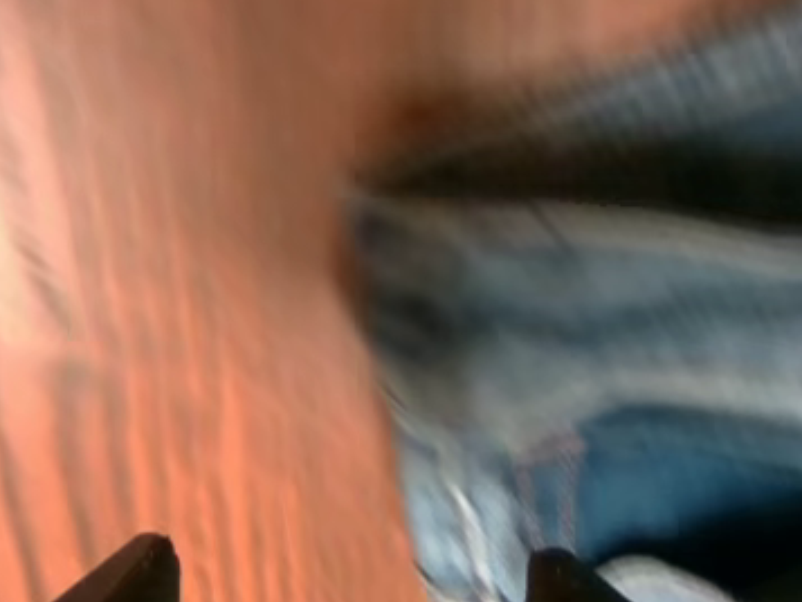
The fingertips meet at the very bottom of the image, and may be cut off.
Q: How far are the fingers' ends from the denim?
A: approx. 3.5 in
